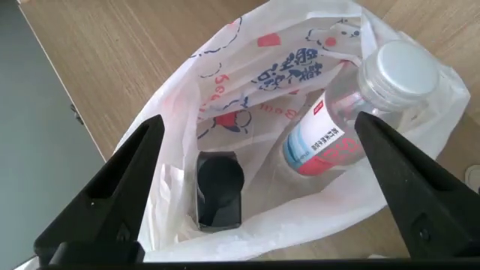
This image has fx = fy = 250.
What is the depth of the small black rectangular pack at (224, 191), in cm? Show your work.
Actual span ≈ 2.8 cm
Edges: (197, 192), (241, 191)
Span in pixels = √((241 - 197)² + (192 - 191)²) = 44 px
Distance from the camera = focal length · actual span / span in pixels = 250 · 2.8 / 44 = 15.9 cm
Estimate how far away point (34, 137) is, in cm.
79.8
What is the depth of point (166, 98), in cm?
21.7
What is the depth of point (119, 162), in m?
0.087
